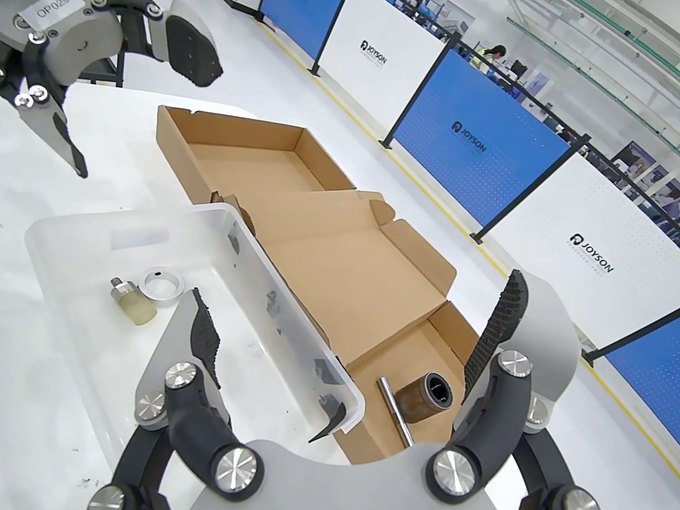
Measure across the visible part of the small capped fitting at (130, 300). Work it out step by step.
True span ≈ 6.0 cm
Endpoints: (111, 280), (150, 320)
Span in pixels = √((150 - 111)² + (320 - 280)²) = 56 px
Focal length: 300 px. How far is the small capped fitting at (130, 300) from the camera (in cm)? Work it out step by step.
Distance from the camera = focal length · true span / span in pixels = 300 · 6.0 / 56 = 32.1 cm
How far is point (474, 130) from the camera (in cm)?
257.9
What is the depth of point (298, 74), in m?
3.206
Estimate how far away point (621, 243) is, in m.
2.148
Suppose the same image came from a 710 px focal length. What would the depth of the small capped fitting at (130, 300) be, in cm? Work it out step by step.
Distance from the camera = focal length · true span / span in pixels = 710 · 6.0 / 56 = 76.1 cm
